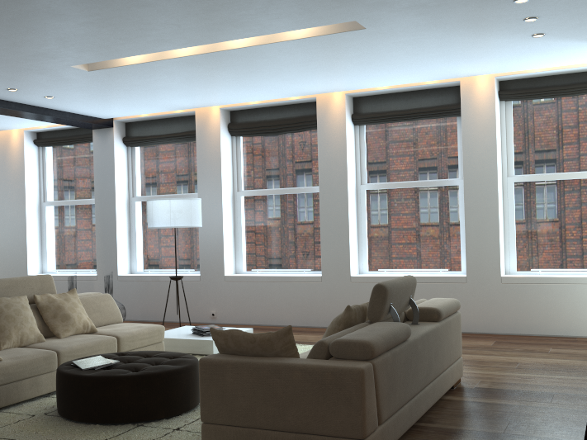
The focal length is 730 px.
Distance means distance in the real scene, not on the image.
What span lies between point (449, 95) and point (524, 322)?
9.43 ft

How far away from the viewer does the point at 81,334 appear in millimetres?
6681

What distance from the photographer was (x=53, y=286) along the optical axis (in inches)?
271

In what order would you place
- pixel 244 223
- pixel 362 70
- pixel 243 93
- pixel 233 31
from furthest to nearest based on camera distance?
pixel 244 223, pixel 243 93, pixel 362 70, pixel 233 31

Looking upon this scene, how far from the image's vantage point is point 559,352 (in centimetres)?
740

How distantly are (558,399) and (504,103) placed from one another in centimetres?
444

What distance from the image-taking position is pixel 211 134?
10.2m

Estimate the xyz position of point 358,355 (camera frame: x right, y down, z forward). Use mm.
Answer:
(356, 741, 4019)

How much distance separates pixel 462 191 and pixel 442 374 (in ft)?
13.3

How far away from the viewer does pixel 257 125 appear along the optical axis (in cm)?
1012

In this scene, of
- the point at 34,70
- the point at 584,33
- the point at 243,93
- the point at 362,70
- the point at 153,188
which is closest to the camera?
the point at 584,33

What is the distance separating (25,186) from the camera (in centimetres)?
1160

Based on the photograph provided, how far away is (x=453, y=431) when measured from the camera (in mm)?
4687

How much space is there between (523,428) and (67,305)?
4100 mm

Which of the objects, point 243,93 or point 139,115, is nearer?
point 243,93

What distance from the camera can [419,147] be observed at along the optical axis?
9.37 m

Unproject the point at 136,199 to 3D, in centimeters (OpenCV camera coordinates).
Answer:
(-240, -32, 1110)

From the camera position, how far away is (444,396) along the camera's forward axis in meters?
5.63

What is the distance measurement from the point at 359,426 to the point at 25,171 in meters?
9.26

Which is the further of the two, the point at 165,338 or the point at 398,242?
the point at 398,242

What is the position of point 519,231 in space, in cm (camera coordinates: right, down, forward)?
(269, 14, 885)

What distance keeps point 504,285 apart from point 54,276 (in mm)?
6794

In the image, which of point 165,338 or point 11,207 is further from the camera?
point 11,207
